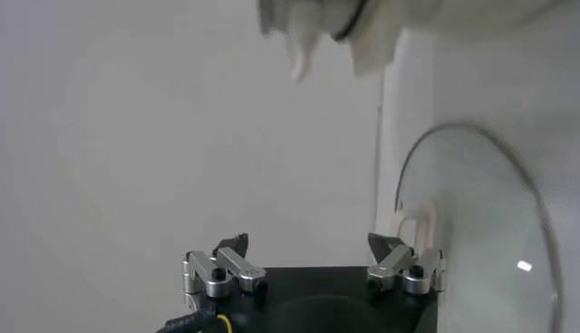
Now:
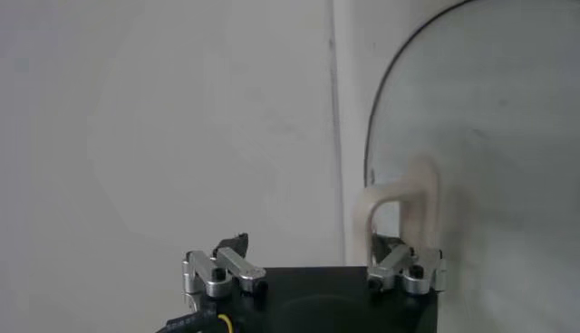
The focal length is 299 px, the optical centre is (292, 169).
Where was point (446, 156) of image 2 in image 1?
[443, 198]
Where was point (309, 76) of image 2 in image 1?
[361, 130]
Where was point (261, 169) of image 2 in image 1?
[320, 190]
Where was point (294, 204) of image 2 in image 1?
[340, 218]
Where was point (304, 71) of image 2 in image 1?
[358, 126]
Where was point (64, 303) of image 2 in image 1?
[173, 266]
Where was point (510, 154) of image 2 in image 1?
[470, 202]
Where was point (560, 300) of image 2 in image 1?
[483, 270]
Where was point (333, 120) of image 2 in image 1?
[374, 162]
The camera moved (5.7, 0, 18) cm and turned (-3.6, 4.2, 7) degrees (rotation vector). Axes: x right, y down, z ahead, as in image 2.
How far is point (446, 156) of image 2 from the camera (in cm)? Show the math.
In image 1: (443, 198)
Lens distortion: small
Without the rotation = (443, 198) rotated by (3.6, -4.2, -7) degrees = (417, 162)
Shift in x = 417 - 446 = -29 px
Pixels from centre = 417 - 292 = 125 px
Depth = (focal length * move right - pixels from centre * move ahead) / shift = (299 * 5.7 - 125 * 18) / (-29) = (1704.3 - 2250) / (-29) = -545.7 / (-29) = 18.8 cm
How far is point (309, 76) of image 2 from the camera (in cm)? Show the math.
In image 1: (361, 130)
Lens distortion: small
Without the rotation = (361, 130) rotated by (3.6, -4.2, -7) degrees = (333, 105)
Shift in y = 105 - 76 = 29 px
Pixels from centre = 105 - 169 = -64 px
Depth = (focal length * move down - pixels from centre * move ahead) / shift = (299 * 0 - (-64) * 18) / 29 = (0 - (-1152)) / 29 = 1152 / 29 = 39.7 cm
